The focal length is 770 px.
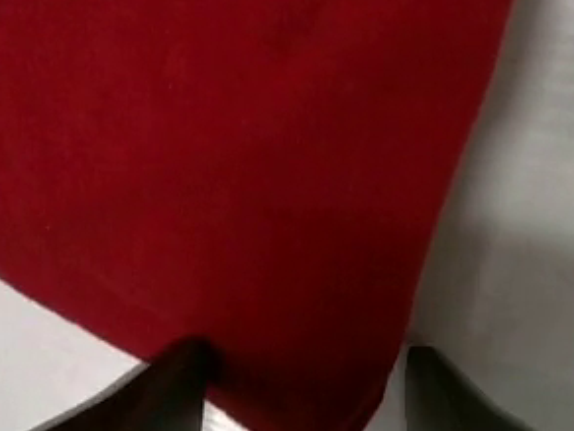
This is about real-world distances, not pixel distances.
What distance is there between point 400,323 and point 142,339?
6.5 cm

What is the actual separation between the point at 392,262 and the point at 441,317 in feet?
0.056

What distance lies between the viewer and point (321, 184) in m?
0.132

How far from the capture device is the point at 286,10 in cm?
12.2

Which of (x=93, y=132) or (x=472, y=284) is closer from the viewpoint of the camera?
(x=472, y=284)

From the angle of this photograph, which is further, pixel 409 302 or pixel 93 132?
pixel 93 132

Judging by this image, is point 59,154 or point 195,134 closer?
point 195,134

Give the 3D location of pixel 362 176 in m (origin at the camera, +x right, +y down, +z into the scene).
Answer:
(0.013, -0.006, 0.128)

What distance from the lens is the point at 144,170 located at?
15.3cm

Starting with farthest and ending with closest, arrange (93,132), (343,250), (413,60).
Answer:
(93,132), (343,250), (413,60)

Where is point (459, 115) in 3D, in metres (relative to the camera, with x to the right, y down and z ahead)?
(0.026, -0.015, 0.117)

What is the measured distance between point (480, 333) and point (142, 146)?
0.073m

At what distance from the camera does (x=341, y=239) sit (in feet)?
0.443

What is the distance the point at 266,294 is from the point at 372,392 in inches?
1.09

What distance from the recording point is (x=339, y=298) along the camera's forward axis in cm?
14.0

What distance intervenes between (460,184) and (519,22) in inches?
1.10

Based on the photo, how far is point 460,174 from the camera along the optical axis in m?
0.127

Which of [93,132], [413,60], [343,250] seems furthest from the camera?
[93,132]

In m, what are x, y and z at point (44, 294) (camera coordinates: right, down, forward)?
(-0.058, 0.019, 0.187)

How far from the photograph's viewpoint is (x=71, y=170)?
0.538 ft

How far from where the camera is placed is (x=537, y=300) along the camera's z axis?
12.8 cm

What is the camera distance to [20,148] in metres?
0.171

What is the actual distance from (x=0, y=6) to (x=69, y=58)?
19 mm
